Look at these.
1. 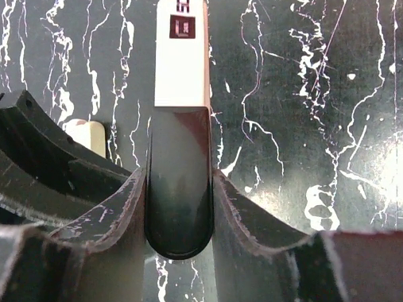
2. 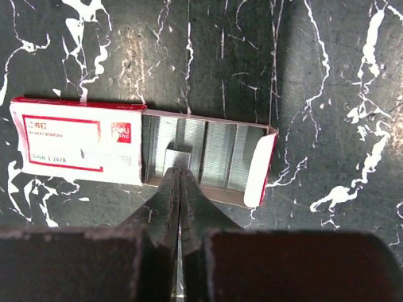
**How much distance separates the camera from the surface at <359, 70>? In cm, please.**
13.4 centimetres

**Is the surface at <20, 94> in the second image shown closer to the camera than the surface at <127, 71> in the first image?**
yes

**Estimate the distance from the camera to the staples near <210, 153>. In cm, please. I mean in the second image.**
15.3 centimetres

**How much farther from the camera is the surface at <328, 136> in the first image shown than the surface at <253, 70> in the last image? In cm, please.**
11.5 centimetres

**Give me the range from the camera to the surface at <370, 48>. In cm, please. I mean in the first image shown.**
23.6 centimetres

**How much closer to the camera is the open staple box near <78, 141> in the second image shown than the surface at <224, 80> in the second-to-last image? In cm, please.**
14.0 centimetres

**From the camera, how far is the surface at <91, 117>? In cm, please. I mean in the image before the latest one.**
36.8 centimetres

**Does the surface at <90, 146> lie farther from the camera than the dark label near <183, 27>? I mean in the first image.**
yes

